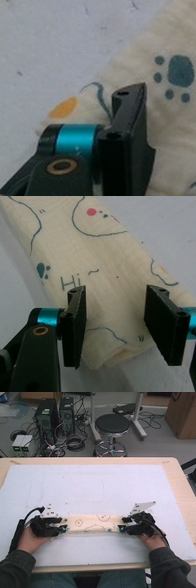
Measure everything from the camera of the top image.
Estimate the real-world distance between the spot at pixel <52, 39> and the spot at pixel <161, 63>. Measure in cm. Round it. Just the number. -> 6
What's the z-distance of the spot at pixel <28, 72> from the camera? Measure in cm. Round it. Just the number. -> 14
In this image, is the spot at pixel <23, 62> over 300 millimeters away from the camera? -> no
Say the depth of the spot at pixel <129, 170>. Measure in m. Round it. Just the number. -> 0.07
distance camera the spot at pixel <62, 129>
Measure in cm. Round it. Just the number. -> 8
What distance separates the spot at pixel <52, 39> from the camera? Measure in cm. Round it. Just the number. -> 15
